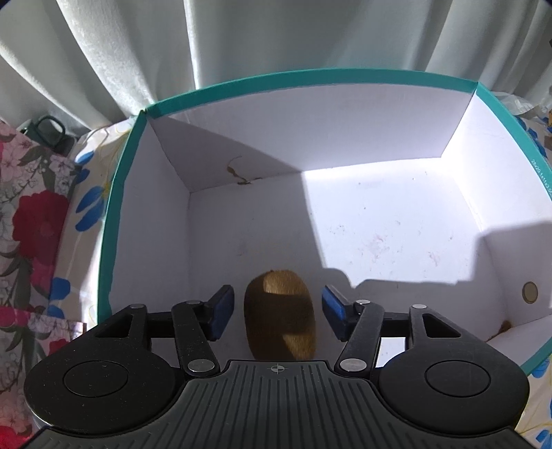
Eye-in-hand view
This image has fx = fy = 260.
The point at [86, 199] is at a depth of 25.8 centimeters.
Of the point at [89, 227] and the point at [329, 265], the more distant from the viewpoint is the point at [89, 227].
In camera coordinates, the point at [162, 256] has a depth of 16.5 centimeters.
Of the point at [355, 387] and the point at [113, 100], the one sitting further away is the point at [113, 100].
